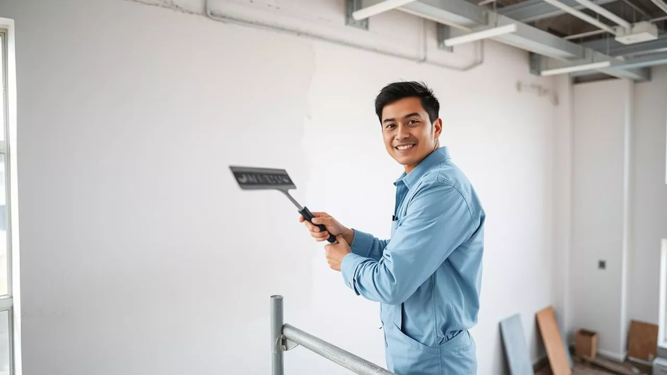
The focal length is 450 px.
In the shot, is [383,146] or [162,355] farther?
[383,146]

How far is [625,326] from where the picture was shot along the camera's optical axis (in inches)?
176

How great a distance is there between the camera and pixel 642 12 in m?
3.29

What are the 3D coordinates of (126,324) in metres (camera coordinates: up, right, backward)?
(-0.59, -0.89, -1.92)

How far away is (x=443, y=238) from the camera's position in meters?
1.25

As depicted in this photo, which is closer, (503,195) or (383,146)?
(383,146)

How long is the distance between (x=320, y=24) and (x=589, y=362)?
4238mm

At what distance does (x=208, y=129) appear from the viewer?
2131 mm

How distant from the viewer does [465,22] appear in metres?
2.86

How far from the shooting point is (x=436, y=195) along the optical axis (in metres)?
1.27

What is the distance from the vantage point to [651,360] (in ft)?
14.1

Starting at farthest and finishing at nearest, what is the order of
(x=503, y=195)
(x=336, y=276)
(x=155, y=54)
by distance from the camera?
1. (x=503, y=195)
2. (x=336, y=276)
3. (x=155, y=54)

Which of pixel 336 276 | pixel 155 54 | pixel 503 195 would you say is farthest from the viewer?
pixel 503 195

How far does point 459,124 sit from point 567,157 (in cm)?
186

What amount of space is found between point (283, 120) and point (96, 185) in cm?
98

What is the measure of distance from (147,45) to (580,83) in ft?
14.1

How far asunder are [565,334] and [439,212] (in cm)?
426

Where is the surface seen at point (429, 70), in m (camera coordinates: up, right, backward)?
(0.85, 0.70, -3.24)

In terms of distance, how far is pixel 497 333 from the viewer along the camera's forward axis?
3.92 meters

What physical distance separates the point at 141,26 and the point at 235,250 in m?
1.11

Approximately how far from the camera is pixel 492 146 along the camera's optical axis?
381 cm

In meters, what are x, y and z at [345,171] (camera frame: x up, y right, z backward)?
(0.10, 0.07, -2.76)

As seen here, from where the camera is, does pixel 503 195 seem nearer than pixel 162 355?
No
